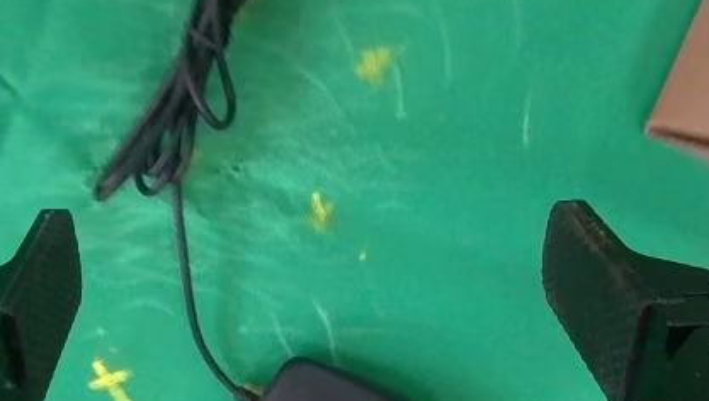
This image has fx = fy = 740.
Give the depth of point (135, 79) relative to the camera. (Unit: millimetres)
Roughly 231 millimetres.

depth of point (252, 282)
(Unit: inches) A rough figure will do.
Roughly 10 inches.

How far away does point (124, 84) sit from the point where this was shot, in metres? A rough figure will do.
Roughly 0.23 metres.

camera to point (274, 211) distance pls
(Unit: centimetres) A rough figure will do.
Roughly 26 centimetres.

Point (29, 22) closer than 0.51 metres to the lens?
Yep.

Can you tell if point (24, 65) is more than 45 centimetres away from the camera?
Nope.

